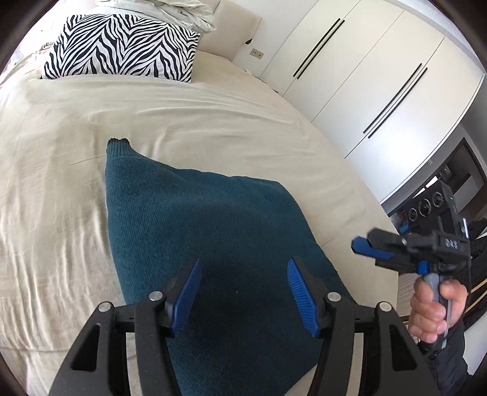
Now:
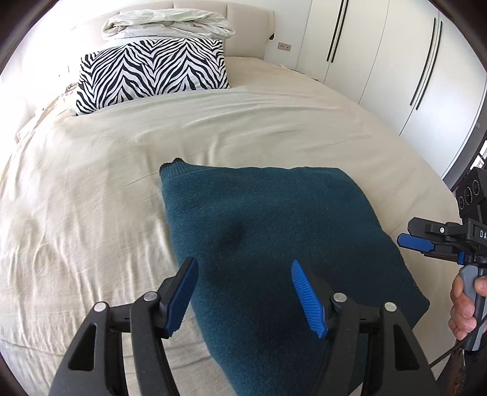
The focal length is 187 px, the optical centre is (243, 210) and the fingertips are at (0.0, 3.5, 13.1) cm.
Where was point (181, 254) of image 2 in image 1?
[116, 245]
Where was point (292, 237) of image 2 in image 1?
[230, 240]
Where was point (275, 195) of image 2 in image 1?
[214, 198]
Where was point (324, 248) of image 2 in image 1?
[262, 254]
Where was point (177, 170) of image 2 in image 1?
[122, 150]
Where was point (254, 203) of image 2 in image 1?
[194, 201]
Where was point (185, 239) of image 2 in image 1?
[120, 230]
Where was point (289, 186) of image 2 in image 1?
[228, 191]
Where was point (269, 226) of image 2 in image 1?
[207, 226]
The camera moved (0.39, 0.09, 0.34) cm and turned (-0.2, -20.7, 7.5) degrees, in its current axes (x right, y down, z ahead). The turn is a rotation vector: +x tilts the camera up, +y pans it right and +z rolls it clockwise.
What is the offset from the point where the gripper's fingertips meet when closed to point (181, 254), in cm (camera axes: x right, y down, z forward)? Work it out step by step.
Same point in image 1: (116, 245)
Lens distortion: too large to triangulate
Estimated depth ≈ 15.0 cm
Right of the camera ≈ -5.3 cm
Down from the camera ≈ 3.7 cm
From the fingertips = (right, down, depth) - fingertips = (-5.3, 3.7, 15.0) - (0.0, 3.5, 13.1) = (-5.3, 0.2, 1.9) cm
Would the fingertips close on that exact spot? no
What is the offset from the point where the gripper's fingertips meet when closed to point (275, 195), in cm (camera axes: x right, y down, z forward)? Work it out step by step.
Same point in image 1: (214, 198)
Lens distortion: small
With the camera's turn undone = (214, 198) rotated by (0.2, 20.7, -7.5) degrees = (281, 197)
Shift in x = 281 - 275 = 6 px, too small to triangulate
Estimated depth ≈ 19.4 cm
Right of the camera = (x - centre x) · depth / focal length = (275 - 243) · 19.4 / 187 = 3.3 cm
Down from the camera = (y - centre y) · depth / focal length = (195 - 210) · 19.4 / 187 = -1.6 cm
From the fingertips = (right, down, depth) - fingertips = (3.3, -1.6, 19.4) - (0.0, 3.5, 13.1) = (3.3, -5.1, 6.3) cm
Would the fingertips close on that exact spot? no
